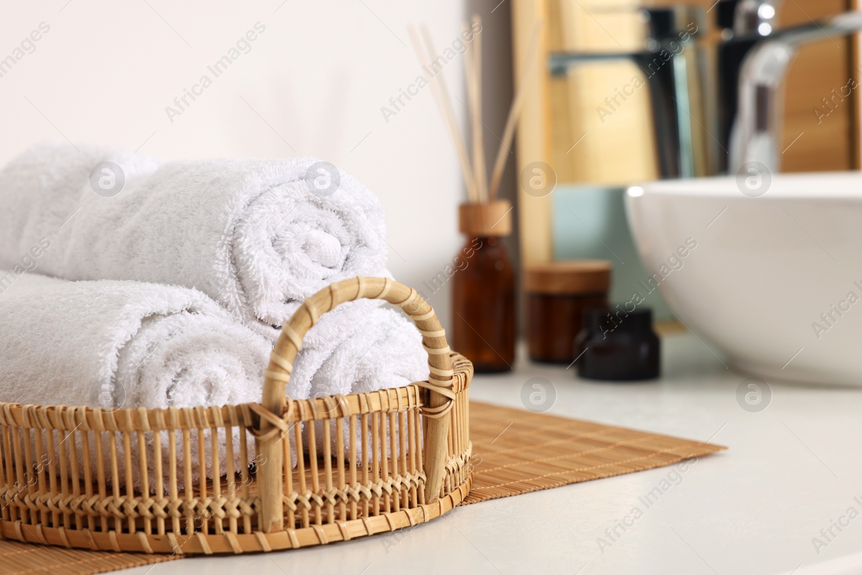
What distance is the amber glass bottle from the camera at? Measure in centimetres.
approximately 106.4 centimeters
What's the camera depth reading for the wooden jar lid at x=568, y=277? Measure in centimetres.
approximately 108.8 centimeters
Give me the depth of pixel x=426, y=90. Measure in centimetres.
approximately 110.4 centimeters
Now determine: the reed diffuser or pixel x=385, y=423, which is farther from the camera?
the reed diffuser
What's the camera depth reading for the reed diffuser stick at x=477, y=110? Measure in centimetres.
approximately 108.3 centimeters
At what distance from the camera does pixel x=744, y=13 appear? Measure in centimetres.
approximately 114.5 centimeters
